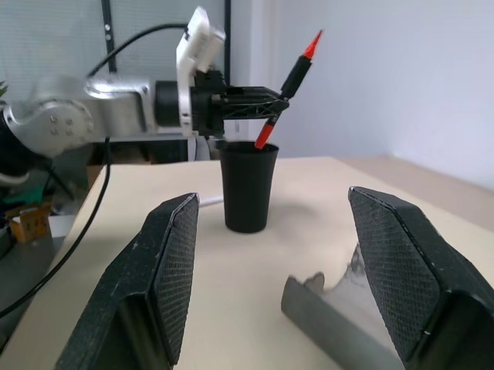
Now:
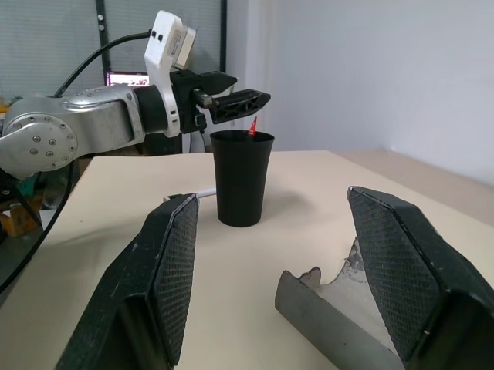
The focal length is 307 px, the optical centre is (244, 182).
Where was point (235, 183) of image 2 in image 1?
[241, 191]
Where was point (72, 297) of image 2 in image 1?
hidden
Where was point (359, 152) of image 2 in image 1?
[362, 158]
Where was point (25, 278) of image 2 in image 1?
[44, 284]
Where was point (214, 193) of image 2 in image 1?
[221, 201]
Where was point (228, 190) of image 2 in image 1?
[235, 198]
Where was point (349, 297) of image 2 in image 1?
[351, 301]
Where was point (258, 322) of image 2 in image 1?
[265, 325]
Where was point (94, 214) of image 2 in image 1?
[106, 222]
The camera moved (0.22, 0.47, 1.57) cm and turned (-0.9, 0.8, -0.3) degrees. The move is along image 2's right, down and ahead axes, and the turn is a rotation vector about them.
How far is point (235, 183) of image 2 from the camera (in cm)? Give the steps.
Match in image 1: (241, 191)
Lens distortion: small
Without the rotation = (241, 191) rotated by (0.9, -0.8, 0.3) degrees = (237, 186)
Disparity in y = 186 - 183 = 3 px, too small to triangulate
Depth ~ 37.6 cm
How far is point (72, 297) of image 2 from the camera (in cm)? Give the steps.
Match in image 1: hidden, so can't triangulate
Depth ~ 26.4 cm
